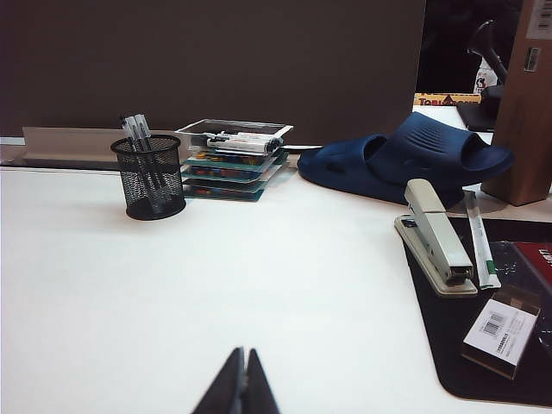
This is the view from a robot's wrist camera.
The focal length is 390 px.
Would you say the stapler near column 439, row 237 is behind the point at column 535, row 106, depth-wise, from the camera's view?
No.
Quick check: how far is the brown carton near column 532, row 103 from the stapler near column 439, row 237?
26.7 centimeters.
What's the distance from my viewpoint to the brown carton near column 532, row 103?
51.6 centimeters.
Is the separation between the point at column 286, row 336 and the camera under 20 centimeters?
No.
